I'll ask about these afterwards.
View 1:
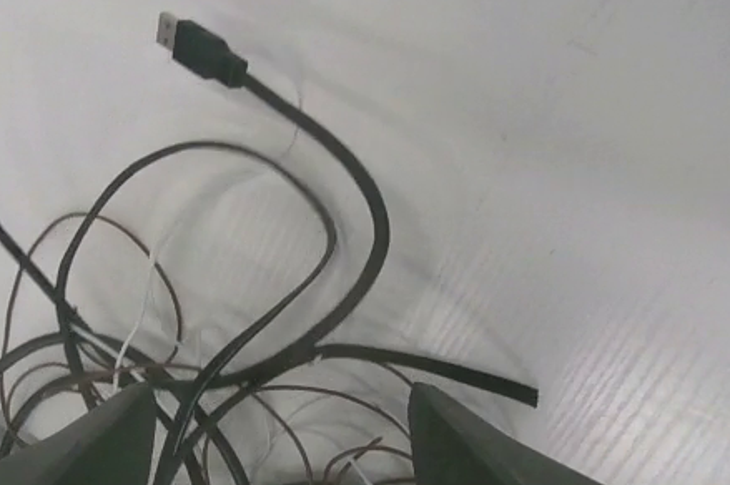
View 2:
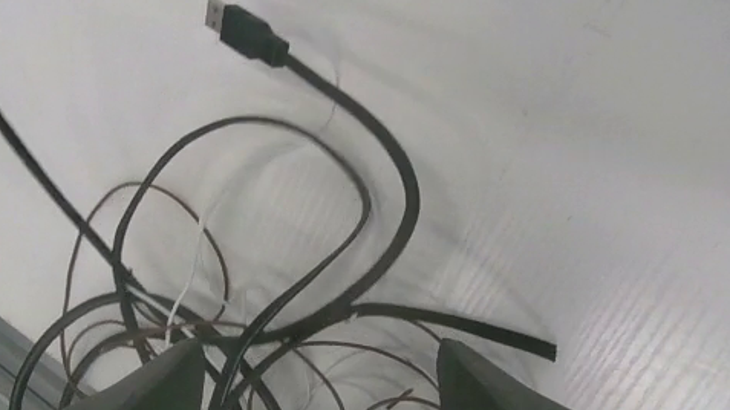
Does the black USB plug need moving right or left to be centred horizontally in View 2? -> Right.
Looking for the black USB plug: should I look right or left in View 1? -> Left.
